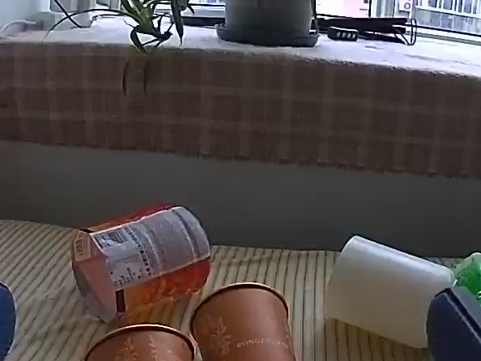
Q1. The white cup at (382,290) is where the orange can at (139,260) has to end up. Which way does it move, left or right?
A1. right

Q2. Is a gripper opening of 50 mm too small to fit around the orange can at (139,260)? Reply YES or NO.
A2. YES

